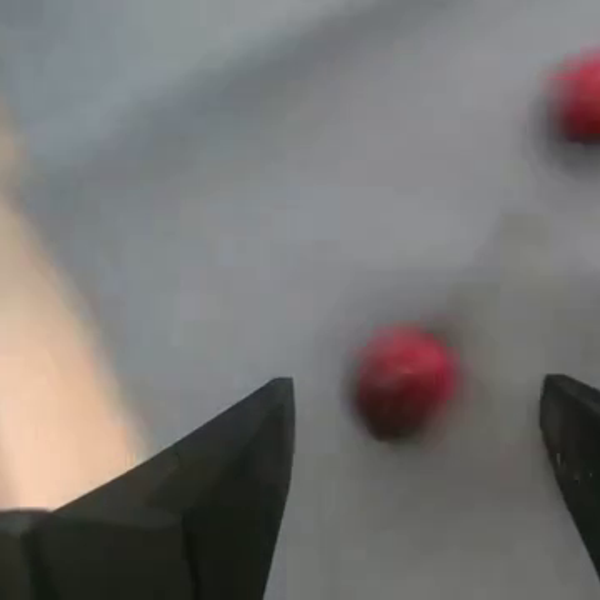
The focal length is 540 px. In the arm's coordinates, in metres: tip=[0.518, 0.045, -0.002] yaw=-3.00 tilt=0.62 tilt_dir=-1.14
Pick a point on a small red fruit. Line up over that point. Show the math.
Small red fruit: pixel (402, 382)
Spot straight below the gripper: (420, 394)
Offset right in the picture: about -0.004 m
Offset up in the picture: about 0.003 m
Picture right, in the arm's axes = (cos(yaw), sin(yaw)) = (cos(-3.00), sin(-3.00)) = (-0.990, -0.141)
Picture up, in the arm's axes = (-sin(yaw), cos(yaw)) = (0.141, -0.990)
Move = offset right * picture right + offset up * picture up = -0.004 * (-0.990, -0.141) + 0.003 * (0.141, -0.990) = (0.004, -0.002) m
New position = tip + move = (0.518, 0.045) + (0.004, -0.002) = (0.522, 0.043) m
Distance to move = sqrt(0.004^2 + (-0.002)^2) = 0.004 m
Lined up before moving (within 0.02 m)? 0.004 < 0.02, so yes
